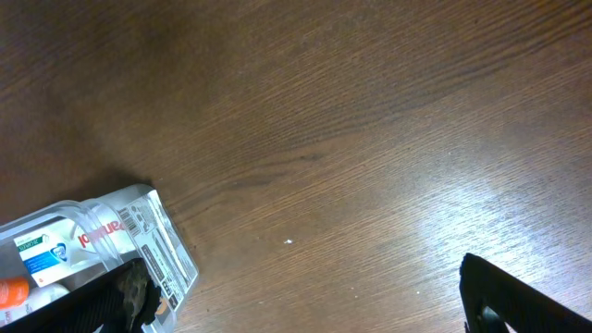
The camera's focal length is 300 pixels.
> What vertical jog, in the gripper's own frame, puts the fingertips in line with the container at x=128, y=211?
The TCP, moving up or down in the end effector's frame to center on the container at x=128, y=211, needs to go 6.0 cm down.
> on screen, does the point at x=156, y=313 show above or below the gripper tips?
In the 2D image, the point at x=156, y=313 is below the gripper tips.
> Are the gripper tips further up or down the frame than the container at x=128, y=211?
In the frame, the gripper tips appear further down.
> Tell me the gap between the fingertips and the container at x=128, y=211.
The gap from the gripper tips to the container at x=128, y=211 is around 19.2 cm.
